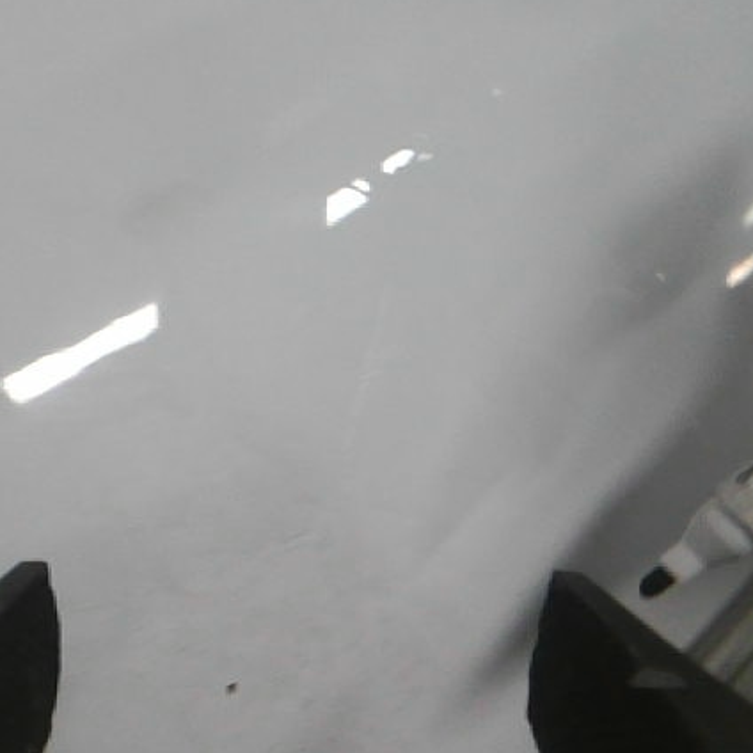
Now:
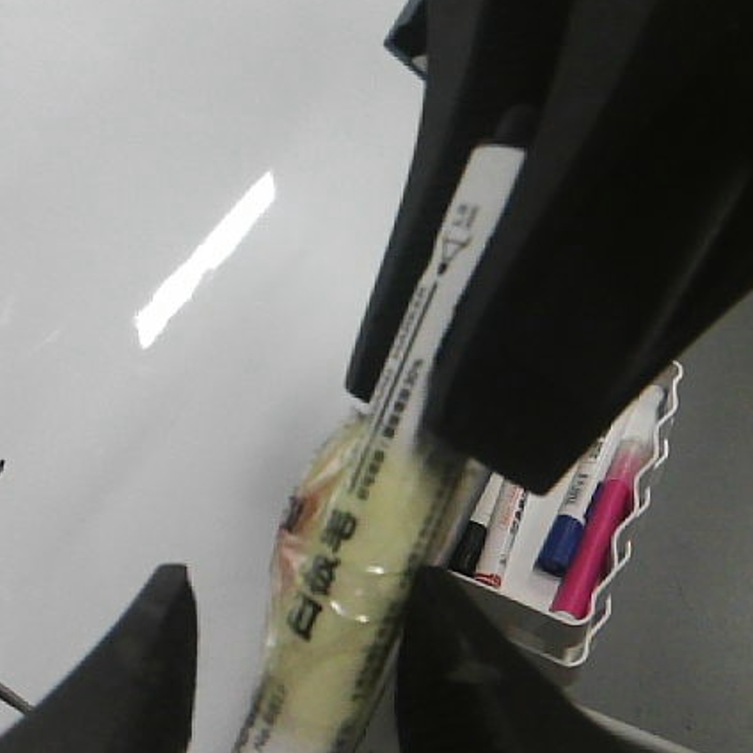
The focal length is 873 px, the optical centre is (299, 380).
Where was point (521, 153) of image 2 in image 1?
moved
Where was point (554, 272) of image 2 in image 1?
moved
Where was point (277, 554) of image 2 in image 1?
moved
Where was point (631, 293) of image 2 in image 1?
moved
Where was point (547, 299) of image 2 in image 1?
moved
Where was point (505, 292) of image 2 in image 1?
moved
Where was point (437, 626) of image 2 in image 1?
on the gripper
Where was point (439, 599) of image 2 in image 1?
on the gripper
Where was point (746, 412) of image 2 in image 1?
out of view
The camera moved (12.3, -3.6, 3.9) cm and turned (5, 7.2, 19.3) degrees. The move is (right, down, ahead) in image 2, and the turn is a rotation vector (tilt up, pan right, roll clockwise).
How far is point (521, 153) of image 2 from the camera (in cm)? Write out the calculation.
Match in image 1: it moved, so can't triangulate
Depth by eye ≈ 11.3 cm
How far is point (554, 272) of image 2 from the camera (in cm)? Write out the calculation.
Match in image 1: it moved, so can't triangulate
Depth by eye ≈ 11.0 cm
